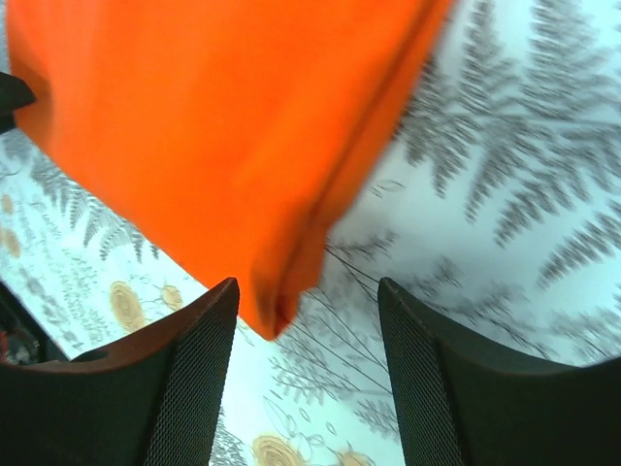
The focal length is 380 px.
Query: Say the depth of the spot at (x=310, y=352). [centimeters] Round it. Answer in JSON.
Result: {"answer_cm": 18}
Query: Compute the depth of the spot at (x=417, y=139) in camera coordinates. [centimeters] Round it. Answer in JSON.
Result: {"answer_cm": 13}
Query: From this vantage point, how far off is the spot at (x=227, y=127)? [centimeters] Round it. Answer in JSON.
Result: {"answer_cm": 16}
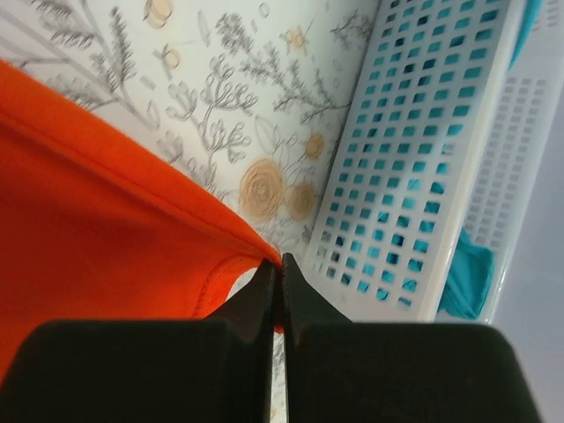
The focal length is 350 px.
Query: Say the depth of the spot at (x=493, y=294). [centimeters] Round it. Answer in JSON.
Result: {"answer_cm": 36}
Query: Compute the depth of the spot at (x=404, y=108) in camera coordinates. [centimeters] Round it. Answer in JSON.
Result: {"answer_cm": 21}
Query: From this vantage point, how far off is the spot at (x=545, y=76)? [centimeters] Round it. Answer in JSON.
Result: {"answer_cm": 36}
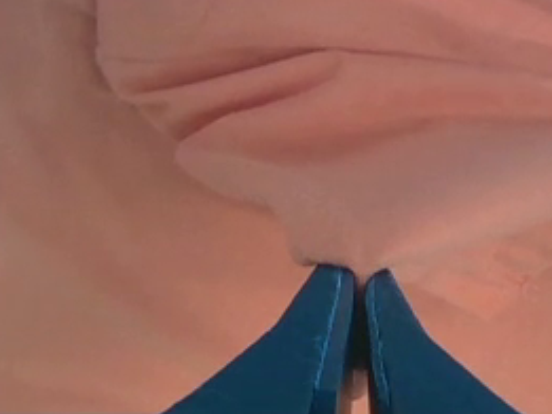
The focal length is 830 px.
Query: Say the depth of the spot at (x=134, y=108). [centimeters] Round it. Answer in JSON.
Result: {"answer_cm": 26}
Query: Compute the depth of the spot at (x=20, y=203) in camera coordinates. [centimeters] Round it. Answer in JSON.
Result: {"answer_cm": 26}
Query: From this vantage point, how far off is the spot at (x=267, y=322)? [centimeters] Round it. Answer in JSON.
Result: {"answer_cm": 28}
